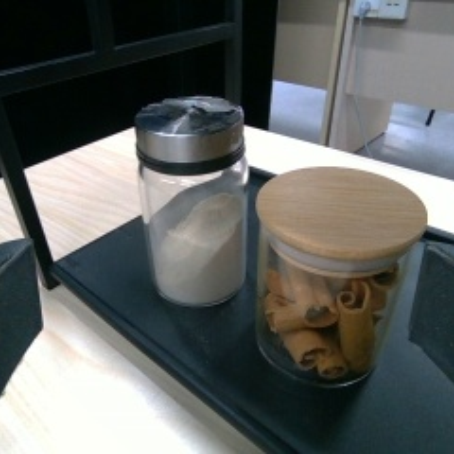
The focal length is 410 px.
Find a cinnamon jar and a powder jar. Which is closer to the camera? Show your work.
Cinnamon jar: pixel (337, 273), depth ≈ 14.9 cm
Powder jar: pixel (192, 201), depth ≈ 19.0 cm
Depths: 14.9 < 19.0
Closer: cinnamon jar
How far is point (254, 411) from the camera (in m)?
0.178
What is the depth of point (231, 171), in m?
0.191
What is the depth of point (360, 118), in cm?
171.6
